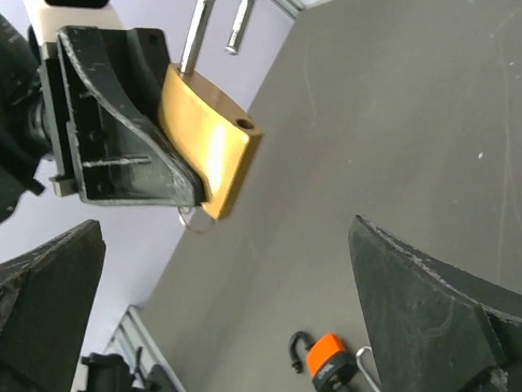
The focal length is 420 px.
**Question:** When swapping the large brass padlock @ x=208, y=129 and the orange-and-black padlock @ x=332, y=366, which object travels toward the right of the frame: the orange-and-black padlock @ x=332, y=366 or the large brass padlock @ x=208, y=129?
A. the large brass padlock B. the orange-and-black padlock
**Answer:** A

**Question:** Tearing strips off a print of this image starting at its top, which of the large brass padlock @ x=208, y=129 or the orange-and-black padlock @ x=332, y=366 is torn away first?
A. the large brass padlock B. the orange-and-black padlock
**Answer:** A

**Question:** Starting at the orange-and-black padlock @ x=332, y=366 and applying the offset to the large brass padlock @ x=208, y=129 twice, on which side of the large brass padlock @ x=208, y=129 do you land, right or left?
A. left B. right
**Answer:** A

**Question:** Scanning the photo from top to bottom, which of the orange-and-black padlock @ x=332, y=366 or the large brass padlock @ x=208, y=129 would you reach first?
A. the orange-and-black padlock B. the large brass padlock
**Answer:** B

